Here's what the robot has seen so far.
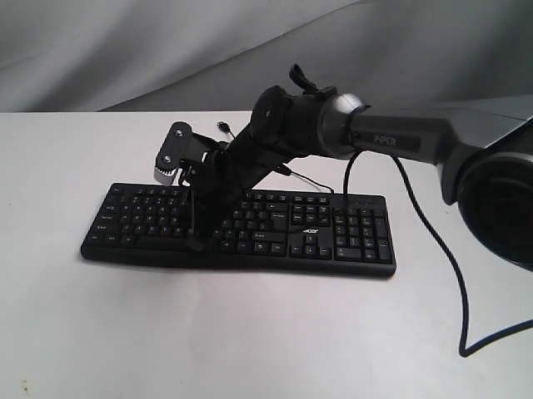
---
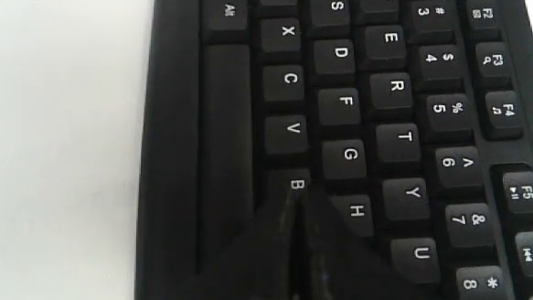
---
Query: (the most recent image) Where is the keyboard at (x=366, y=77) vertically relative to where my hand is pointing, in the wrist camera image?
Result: Up: 1.2 in
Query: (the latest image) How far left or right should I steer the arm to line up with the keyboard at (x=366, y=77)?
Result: Right: 1.0 in
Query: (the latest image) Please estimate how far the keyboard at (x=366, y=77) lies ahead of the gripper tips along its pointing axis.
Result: ~2.1 in
